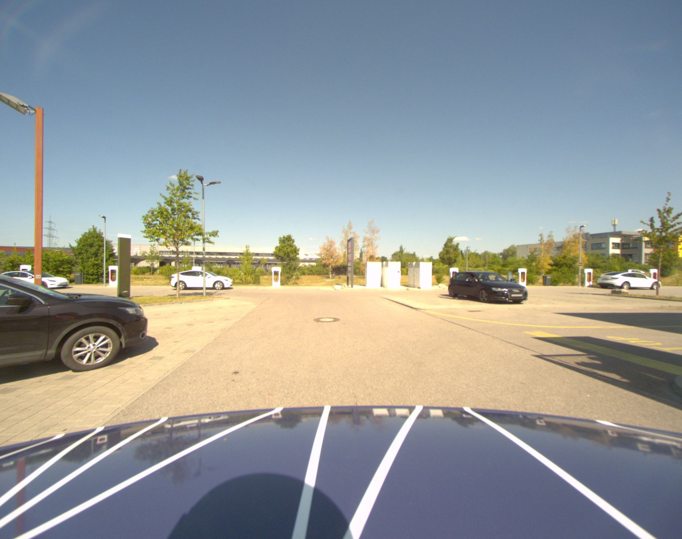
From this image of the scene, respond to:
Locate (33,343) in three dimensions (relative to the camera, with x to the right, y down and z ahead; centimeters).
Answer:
(-417, 100, 346)

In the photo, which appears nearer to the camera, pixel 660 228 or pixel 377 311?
pixel 377 311

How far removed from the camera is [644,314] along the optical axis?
10115 millimetres

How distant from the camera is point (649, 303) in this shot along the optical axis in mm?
13439

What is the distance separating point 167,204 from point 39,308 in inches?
382

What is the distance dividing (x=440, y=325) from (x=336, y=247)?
3445 cm

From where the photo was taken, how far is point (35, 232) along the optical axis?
696 centimetres

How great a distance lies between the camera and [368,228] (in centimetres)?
4307

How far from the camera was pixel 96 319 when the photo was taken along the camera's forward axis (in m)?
4.02

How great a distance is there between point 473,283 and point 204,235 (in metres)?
13.4

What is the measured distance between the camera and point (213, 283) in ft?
69.4

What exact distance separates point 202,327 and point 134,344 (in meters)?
3.18

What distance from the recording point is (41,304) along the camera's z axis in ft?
12.3

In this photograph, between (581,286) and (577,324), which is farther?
(581,286)

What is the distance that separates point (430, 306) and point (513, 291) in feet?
11.2

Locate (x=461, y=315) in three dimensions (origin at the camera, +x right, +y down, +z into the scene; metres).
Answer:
(4.16, 1.59, 9.71)

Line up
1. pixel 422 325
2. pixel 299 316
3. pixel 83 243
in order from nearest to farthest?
pixel 422 325 → pixel 299 316 → pixel 83 243

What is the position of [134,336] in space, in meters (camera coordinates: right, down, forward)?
(-3.58, 1.16, 4.52)

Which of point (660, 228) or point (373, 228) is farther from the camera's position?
point (373, 228)

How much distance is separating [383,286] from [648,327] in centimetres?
1738

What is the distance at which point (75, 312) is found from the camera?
391cm

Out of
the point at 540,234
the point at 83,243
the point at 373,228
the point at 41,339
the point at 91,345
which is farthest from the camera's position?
the point at 540,234

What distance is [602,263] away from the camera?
66.2m
